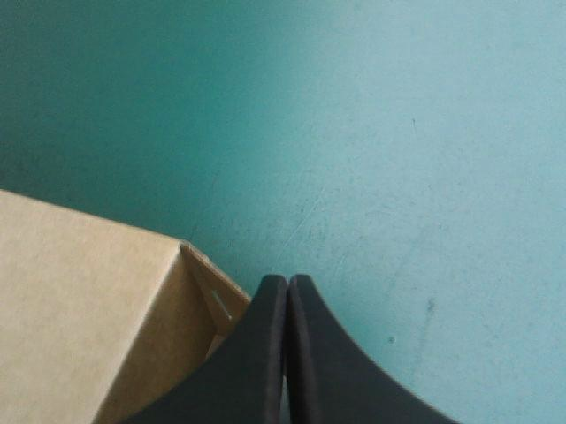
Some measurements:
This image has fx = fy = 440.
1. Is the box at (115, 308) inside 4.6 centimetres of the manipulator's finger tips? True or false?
false
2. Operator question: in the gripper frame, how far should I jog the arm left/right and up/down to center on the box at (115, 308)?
7.2 centimetres to the left / 3.8 centimetres down
